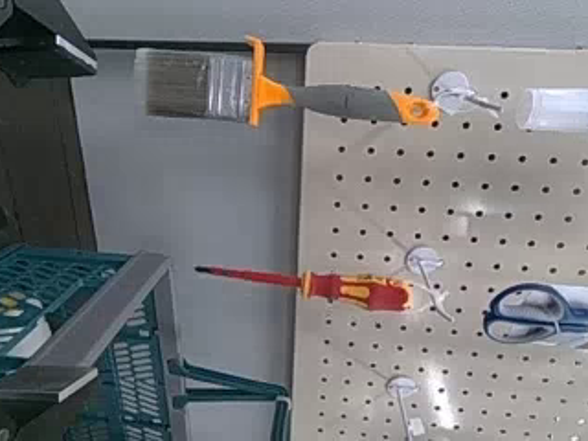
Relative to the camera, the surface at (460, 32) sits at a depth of 14.9 inches.
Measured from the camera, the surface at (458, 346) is 18.3 inches away.
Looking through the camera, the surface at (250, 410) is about 22.5 inches away.
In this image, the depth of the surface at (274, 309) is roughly 20.0 inches.
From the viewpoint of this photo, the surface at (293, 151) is 17.1 inches away.
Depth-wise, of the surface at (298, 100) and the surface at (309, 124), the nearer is the surface at (298, 100).
